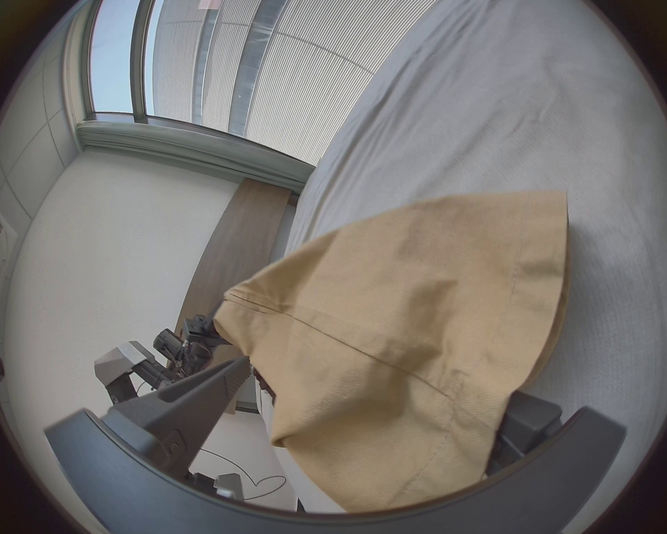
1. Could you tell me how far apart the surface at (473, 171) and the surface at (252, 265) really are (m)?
1.10 m
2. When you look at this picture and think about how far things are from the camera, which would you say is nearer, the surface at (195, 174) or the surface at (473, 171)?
The surface at (473, 171)
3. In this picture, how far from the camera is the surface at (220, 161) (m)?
1.07 m
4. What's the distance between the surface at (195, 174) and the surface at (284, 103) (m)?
0.89 m
